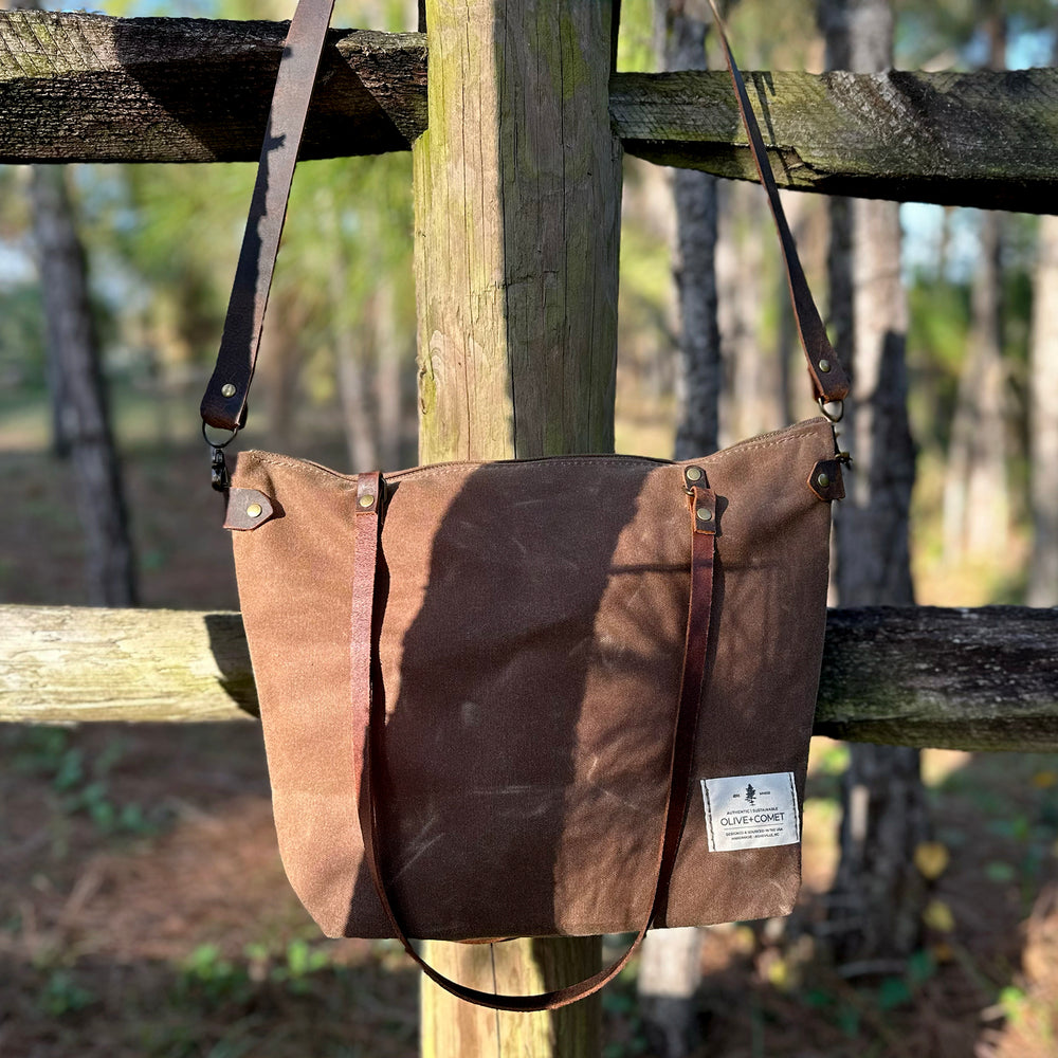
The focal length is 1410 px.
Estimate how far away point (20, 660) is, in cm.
101.5
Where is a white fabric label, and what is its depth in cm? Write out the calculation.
Position in the image: (751, 812)
Edges: (706, 814), (797, 809)
Size in the image = sqrt((797 - 706)^2 + (814 - 809)^2) = 91 px
Actual size ≈ 6.0 cm
Distance = focal length * actual size / size in the image = 1410 * 6.0 / 91 = 93.0 cm
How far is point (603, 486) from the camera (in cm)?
91.6
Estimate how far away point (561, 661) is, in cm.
90.9
